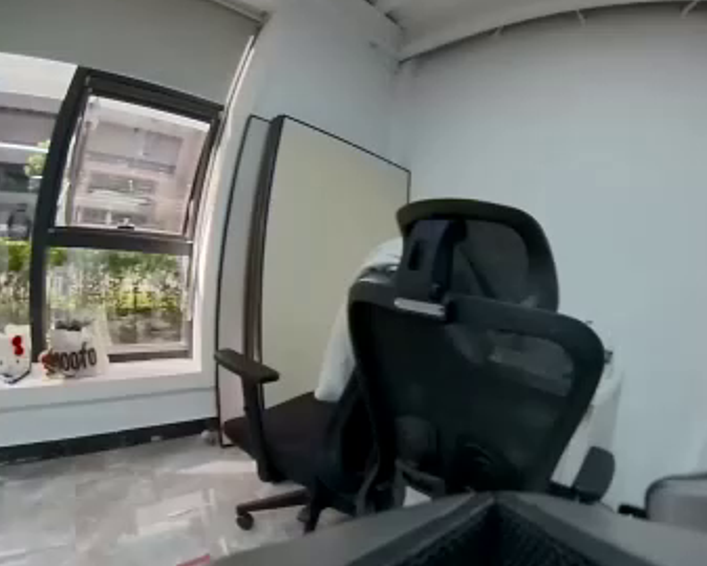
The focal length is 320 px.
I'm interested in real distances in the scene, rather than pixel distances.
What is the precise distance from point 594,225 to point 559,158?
14.68 inches

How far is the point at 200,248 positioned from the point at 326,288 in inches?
26.43

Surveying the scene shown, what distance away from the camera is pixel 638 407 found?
80.5 cm

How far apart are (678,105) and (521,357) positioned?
137.8 centimetres

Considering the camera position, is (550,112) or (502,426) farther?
(550,112)

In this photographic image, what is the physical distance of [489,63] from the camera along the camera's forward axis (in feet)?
5.123

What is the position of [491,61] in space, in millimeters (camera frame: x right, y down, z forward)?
(664, -1299, 1552)

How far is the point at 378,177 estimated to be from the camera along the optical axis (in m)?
1.876

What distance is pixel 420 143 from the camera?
189.5 cm

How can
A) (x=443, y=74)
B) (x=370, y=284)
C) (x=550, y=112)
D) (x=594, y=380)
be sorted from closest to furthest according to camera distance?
1. (x=594, y=380)
2. (x=370, y=284)
3. (x=550, y=112)
4. (x=443, y=74)

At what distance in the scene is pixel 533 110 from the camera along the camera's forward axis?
4.320 ft

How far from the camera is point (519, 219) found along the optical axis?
399mm

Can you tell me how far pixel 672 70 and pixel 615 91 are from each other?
273 mm

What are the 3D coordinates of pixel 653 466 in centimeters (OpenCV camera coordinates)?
(110.5, 70.8, 70.8)

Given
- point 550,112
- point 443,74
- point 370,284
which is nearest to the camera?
point 370,284

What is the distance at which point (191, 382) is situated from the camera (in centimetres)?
164.2

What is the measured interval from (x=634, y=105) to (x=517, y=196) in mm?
675

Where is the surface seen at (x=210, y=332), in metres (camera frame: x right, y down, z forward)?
(-0.729, 0.228, 1.671)

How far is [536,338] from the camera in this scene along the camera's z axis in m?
0.362

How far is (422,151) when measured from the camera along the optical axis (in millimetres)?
1875

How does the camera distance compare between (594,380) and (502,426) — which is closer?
(594,380)

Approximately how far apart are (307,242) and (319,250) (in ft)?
0.256

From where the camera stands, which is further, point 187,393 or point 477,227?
point 187,393
